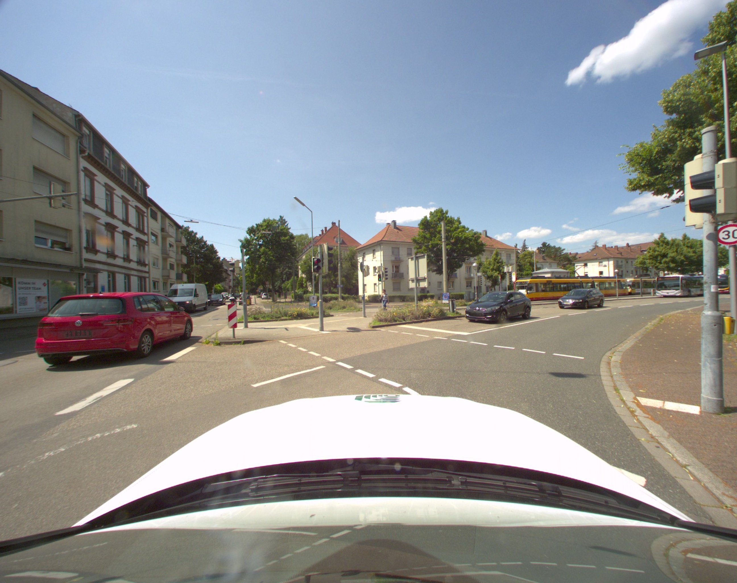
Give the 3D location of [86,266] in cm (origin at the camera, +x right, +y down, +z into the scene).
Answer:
(-1991, -162, 1913)

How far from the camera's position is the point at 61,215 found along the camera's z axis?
1696 cm

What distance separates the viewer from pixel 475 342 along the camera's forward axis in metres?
7.87

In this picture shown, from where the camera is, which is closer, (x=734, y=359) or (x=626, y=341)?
(x=734, y=359)

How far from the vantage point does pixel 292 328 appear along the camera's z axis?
11430mm

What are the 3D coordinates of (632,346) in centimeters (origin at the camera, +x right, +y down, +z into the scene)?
(631, 137, 673)

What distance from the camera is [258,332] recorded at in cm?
1035

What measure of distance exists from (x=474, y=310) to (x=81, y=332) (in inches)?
504

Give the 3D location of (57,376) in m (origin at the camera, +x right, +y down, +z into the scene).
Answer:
(-5.99, 1.62, 5.22)

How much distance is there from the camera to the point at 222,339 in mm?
8401

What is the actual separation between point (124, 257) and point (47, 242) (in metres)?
7.96

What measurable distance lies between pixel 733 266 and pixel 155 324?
76.3 ft

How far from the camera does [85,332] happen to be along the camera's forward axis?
5.40 metres

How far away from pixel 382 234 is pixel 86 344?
147 feet

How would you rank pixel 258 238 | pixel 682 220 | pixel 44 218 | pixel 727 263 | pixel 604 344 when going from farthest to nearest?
pixel 258 238, pixel 44 218, pixel 727 263, pixel 604 344, pixel 682 220

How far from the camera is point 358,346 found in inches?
300

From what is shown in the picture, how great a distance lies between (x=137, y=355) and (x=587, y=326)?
14.7 m

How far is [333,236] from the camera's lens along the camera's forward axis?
61.3 metres

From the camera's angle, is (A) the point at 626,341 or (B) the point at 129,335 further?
(A) the point at 626,341

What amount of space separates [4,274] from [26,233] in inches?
110

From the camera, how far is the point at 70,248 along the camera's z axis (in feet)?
57.6

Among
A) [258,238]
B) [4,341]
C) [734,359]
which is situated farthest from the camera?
[258,238]

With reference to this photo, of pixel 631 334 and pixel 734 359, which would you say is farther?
pixel 631 334
